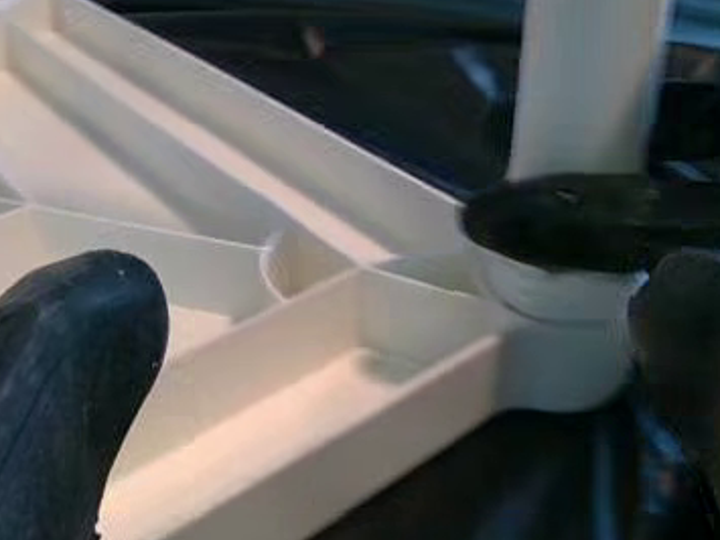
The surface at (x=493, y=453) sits 0.232 m from the camera.
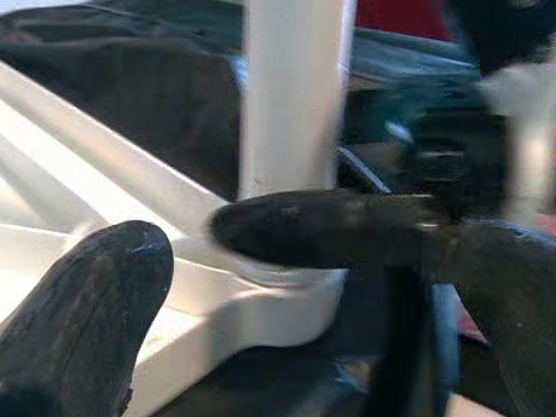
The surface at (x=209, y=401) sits 0.182 m from the camera.
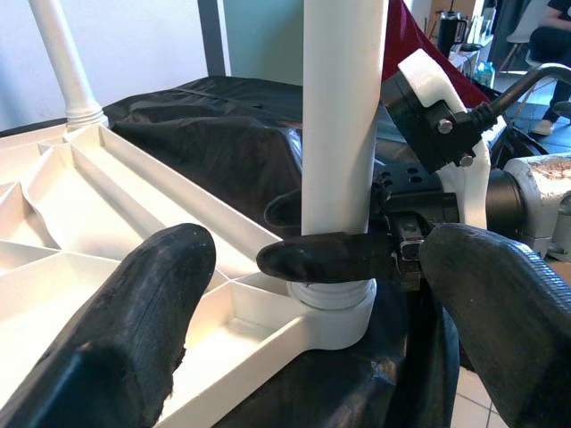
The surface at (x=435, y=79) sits 0.157 m from the camera.
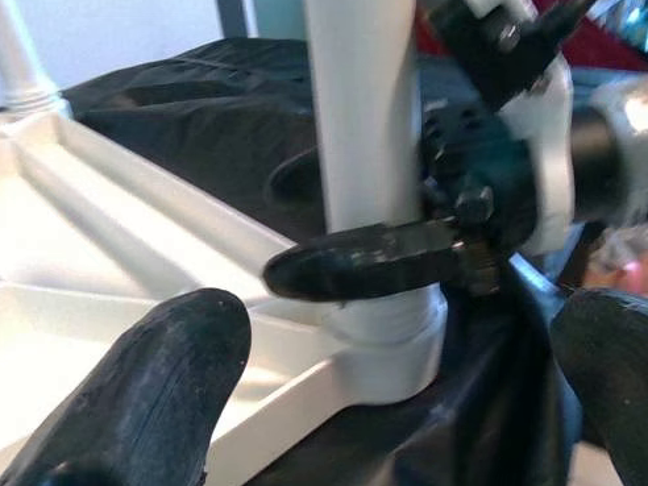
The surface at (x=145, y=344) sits 0.072 m from the camera.
